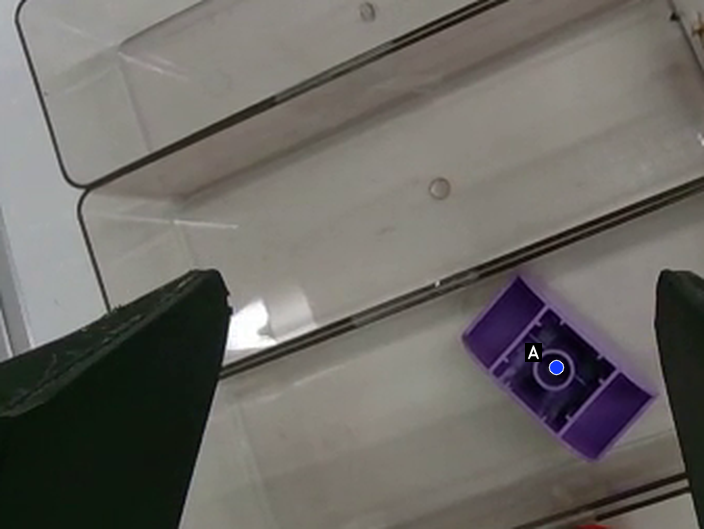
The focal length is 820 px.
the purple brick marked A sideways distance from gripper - 1.4 in right.
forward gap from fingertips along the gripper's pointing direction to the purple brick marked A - 1.8 in.
